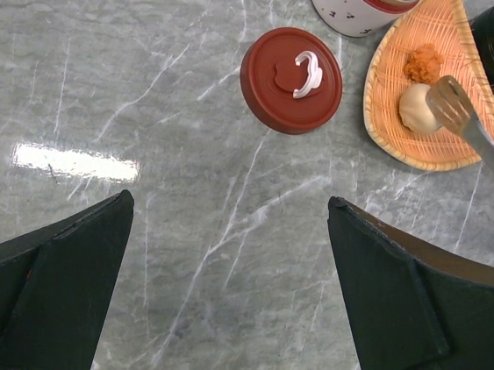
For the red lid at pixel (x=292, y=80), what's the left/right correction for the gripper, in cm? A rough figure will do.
Around 6 centimetres right.

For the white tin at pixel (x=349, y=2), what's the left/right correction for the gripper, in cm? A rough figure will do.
Around 11 centimetres right.

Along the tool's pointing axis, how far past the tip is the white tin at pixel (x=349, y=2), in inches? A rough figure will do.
Estimated 11 inches.

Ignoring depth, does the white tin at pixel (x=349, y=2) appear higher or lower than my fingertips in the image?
The white tin at pixel (x=349, y=2) is higher in the image.

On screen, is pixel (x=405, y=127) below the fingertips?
No.

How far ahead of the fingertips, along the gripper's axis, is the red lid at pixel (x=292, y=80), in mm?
The red lid at pixel (x=292, y=80): 215 millimetres.

